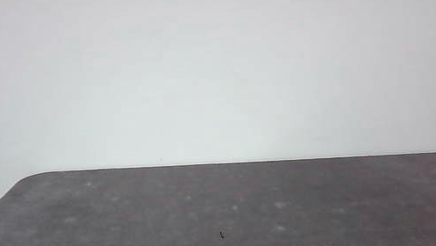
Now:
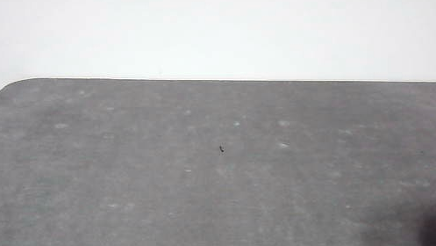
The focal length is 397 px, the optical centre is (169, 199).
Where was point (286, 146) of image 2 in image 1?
[283, 228]
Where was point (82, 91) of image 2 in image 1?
[89, 183]
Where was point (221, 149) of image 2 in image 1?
[221, 235]
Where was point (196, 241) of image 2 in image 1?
out of view
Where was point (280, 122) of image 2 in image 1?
[276, 204]
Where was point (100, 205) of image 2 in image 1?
out of view
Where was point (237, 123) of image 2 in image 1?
[235, 207]
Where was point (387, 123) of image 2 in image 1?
[378, 199]
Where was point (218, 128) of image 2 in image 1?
[217, 214]
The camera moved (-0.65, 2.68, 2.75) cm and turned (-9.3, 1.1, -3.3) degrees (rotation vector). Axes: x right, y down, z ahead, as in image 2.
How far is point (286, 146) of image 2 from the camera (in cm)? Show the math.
Match in image 1: (283, 228)
Lens distortion: small
Without the rotation = (283, 228) rotated by (9.3, -1.1, 3.3) degrees = (275, 170)
Disparity in y = 170 - 146 = 24 px
Pixels from centre = 170 - 199 = -29 px
Depth = (focal length * move down - pixels from centre * move ahead) / disparity = (397 * 2.68 - (-29) * 2.75) / 24 = (1063.96 - (-79.75)) / 24 = 1143.71 / 24 = 47.7 cm
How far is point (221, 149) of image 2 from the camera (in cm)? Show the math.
Match in image 1: (221, 235)
Lens distortion: small
Without the rotation = (221, 235) rotated by (9.3, -1.1, 3.3) degrees = (213, 173)
Disparity in y = 173 - 149 = 24 px
Pixels from centre = 173 - 199 = -26 px
Depth = (focal length * move down - pixels from centre * move ahead) / disparity = (397 * 2.68 - (-26) * 2.75) / 24 = (1063.96 - (-71.5)) / 24 = 1135.46 / 24 = 47.3 cm
